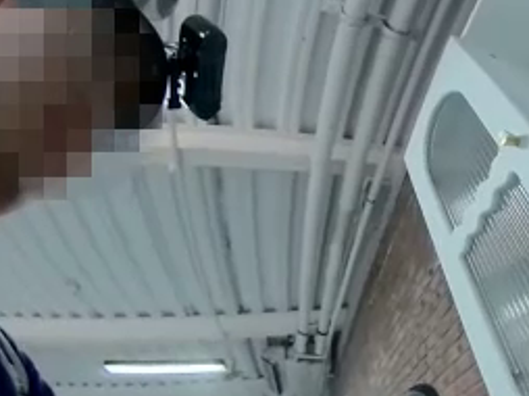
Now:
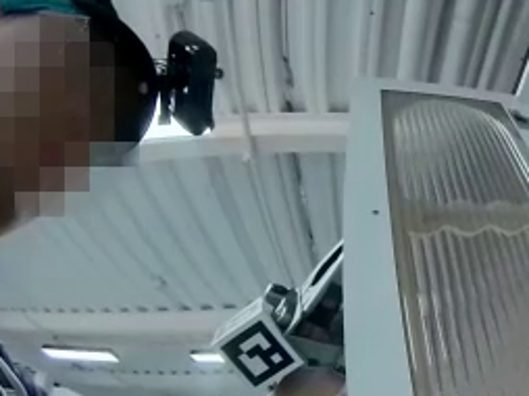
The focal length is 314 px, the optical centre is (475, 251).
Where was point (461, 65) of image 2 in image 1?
[380, 101]
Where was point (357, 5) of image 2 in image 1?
[290, 31]
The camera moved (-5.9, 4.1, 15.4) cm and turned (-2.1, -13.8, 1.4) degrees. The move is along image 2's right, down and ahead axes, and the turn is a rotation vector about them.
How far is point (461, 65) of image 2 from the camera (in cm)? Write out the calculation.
In image 1: (380, 101)
Lens distortion: too large to triangulate
Depth ≈ 104.8 cm
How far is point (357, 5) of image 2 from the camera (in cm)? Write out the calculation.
In image 1: (290, 31)
Lens distortion: too large to triangulate
Depth ≈ 108.7 cm
